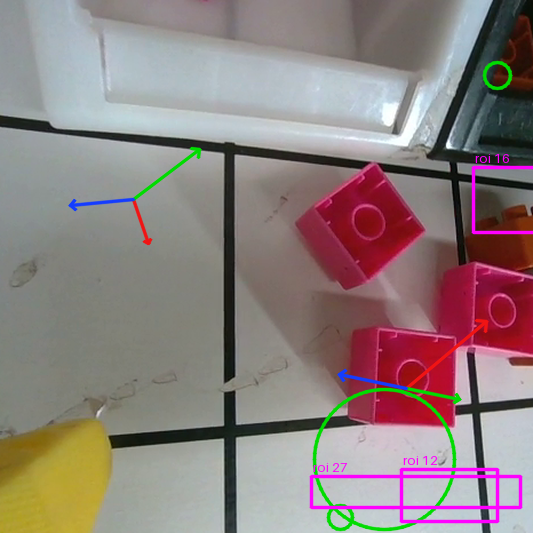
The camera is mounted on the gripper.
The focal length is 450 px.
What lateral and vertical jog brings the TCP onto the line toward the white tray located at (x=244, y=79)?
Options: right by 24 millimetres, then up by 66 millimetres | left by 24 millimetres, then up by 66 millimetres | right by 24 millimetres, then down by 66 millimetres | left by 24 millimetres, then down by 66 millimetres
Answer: left by 24 millimetres, then up by 66 millimetres
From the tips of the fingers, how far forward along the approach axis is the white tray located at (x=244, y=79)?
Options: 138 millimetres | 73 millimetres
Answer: 73 millimetres
